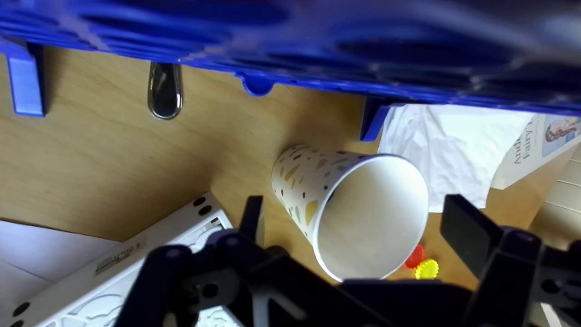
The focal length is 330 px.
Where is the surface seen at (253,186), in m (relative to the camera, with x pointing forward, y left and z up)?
(0.295, 0.035, -0.018)

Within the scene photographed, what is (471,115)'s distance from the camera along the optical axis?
0.356 m

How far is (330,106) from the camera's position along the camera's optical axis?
1.001 ft

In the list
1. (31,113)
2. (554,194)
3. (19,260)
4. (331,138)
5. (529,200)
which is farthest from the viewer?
(554,194)

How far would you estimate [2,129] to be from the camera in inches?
8.35

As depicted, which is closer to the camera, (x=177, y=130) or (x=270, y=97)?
(x=177, y=130)

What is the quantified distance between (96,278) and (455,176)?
35.9cm

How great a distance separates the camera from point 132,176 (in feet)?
0.824

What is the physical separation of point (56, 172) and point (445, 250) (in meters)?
0.422

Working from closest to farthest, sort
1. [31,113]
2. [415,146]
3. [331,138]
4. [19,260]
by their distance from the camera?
[31,113] < [19,260] < [331,138] < [415,146]

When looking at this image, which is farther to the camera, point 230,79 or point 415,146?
point 415,146

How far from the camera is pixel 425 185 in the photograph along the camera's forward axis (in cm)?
22.1

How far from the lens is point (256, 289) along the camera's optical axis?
0.093 meters

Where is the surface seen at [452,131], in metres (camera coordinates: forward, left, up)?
(0.359, -0.172, 0.038)

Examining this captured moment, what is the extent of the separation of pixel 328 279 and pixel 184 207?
7.06 inches

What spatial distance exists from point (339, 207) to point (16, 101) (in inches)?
9.49

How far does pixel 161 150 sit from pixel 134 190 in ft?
0.123

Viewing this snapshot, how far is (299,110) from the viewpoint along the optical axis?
293 millimetres

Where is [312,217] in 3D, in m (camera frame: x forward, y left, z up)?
(0.199, -0.012, -0.031)

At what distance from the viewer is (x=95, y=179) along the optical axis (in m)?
0.242

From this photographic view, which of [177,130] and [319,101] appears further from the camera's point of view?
[319,101]

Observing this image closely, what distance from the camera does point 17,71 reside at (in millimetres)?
200

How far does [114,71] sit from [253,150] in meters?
0.117
